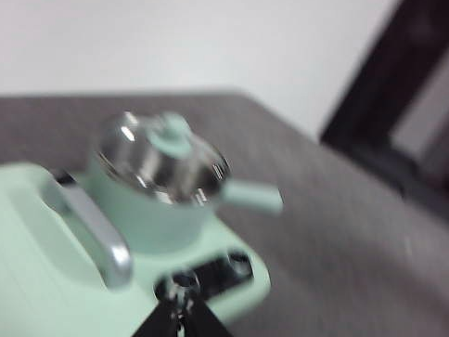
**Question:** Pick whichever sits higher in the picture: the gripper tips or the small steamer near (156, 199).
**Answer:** the small steamer near (156, 199)

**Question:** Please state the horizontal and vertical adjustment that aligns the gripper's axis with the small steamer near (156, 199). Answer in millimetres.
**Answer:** left 25 mm, down 67 mm

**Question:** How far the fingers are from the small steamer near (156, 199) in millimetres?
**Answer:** 285 mm

